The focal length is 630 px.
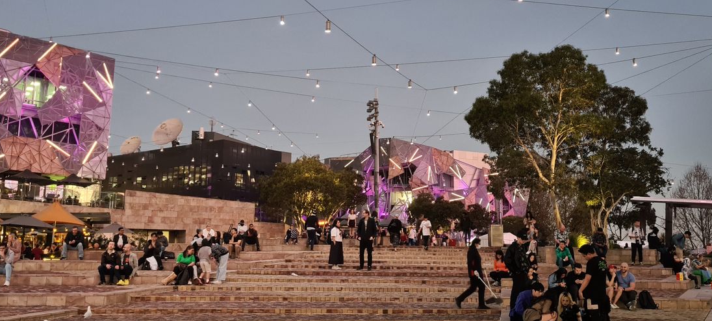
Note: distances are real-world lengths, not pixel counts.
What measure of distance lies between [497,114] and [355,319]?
17.0 meters

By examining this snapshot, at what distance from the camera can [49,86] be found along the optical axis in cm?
4410

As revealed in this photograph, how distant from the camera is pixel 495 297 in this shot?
11584 millimetres

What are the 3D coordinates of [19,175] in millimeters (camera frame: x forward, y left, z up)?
(38400, 20514, -928)

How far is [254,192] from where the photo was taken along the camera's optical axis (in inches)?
2894

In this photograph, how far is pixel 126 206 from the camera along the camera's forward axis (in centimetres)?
3838

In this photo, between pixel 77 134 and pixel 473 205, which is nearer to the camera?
pixel 77 134

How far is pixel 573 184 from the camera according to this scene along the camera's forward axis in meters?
25.3

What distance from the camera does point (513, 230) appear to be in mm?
61536

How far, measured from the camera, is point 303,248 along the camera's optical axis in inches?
958

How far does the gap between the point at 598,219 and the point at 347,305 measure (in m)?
21.9

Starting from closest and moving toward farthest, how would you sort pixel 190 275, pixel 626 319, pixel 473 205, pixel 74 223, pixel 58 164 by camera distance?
pixel 626 319 < pixel 190 275 < pixel 74 223 < pixel 58 164 < pixel 473 205

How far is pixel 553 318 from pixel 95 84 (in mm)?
44167

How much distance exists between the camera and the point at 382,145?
7549cm

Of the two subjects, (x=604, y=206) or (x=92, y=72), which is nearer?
(x=604, y=206)

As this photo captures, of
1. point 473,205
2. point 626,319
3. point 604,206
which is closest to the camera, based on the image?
point 626,319

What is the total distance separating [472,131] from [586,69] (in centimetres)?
522

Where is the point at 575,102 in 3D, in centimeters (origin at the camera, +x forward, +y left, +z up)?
(2476, -863, 229)

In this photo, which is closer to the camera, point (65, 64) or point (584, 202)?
point (584, 202)

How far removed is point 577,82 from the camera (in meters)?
24.4

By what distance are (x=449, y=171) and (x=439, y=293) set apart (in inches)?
2623

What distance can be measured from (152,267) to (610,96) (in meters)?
24.2

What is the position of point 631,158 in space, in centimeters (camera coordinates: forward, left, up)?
(2949, -1291, 11)
